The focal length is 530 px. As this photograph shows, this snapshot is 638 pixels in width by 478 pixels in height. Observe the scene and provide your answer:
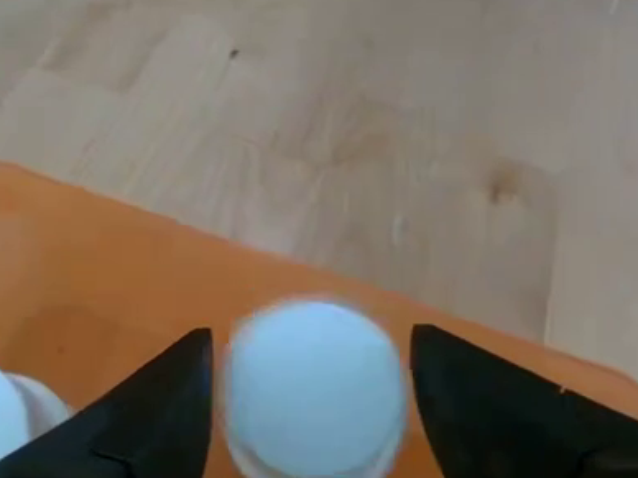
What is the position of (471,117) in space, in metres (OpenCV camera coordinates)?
(0.063, -0.051, 0.234)

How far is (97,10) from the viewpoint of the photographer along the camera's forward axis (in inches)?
9.37

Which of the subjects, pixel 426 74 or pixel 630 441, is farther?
pixel 426 74

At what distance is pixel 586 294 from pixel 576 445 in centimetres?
15.1

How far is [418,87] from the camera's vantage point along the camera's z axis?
23.8 centimetres

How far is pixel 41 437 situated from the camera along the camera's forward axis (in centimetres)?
6.1

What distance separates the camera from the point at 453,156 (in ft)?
0.728

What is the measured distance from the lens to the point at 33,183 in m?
0.121

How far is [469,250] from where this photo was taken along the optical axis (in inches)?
7.94

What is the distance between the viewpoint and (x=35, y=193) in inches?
4.70

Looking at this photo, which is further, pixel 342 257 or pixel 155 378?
pixel 342 257

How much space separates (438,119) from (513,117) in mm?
33

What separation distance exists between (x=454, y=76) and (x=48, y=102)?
0.573 feet

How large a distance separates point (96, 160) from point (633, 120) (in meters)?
0.226

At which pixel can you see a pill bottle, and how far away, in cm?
[316, 396], 8.8 cm

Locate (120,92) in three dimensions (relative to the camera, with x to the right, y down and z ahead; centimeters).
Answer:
(-8.3, -6.2, 21.7)

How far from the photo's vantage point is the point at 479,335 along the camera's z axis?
0.118 m

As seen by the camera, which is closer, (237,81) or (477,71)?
(237,81)
